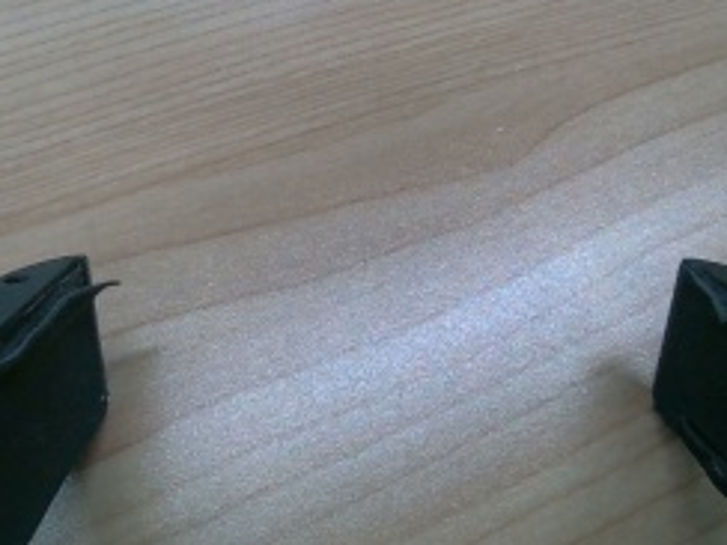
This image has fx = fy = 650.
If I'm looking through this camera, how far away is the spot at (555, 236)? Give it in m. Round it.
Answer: 0.11 m
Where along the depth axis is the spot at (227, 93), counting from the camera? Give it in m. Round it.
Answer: 0.12 m
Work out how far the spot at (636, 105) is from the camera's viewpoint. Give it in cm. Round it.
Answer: 13 cm
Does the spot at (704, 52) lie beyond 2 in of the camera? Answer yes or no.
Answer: yes
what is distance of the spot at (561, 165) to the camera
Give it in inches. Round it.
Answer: 5 in
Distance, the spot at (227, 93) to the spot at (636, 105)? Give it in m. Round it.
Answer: 0.08 m
